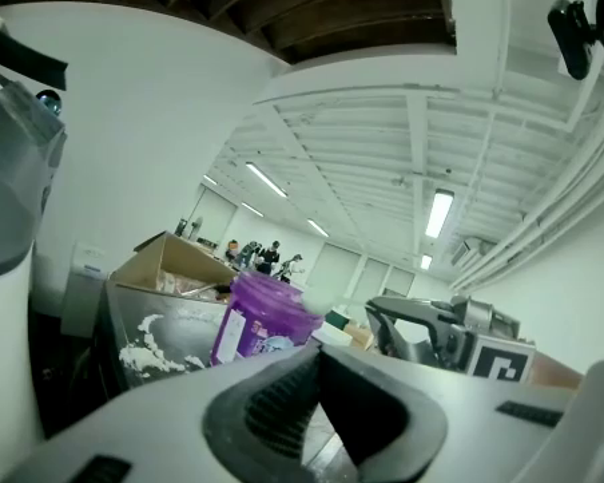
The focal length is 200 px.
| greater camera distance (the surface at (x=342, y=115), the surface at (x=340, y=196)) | the surface at (x=340, y=196) |
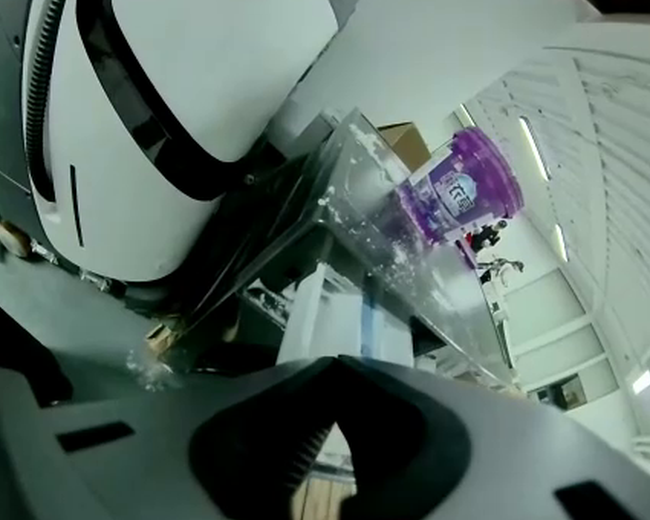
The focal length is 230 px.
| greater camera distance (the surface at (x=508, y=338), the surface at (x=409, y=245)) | the surface at (x=508, y=338) |
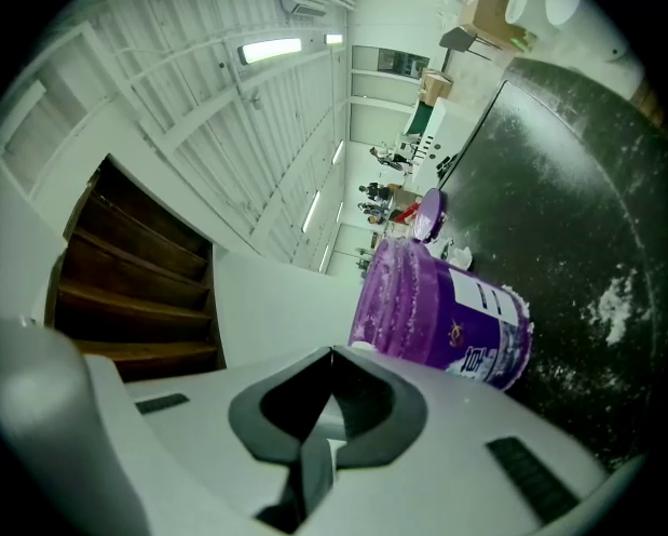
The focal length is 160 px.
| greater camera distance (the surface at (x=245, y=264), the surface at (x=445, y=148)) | the surface at (x=445, y=148) |
